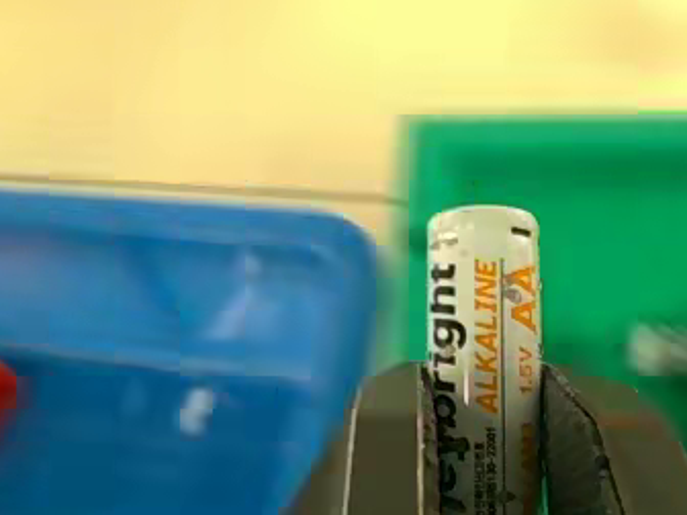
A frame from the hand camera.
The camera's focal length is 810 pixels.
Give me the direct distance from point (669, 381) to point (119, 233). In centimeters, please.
15.0 centimeters.
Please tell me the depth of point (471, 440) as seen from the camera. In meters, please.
0.088 meters.
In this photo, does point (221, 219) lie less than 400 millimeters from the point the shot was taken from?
Yes.
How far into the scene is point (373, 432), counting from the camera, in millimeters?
75 millimeters.
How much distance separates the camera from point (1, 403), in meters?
0.230 meters.
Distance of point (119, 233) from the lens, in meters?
0.221 meters.
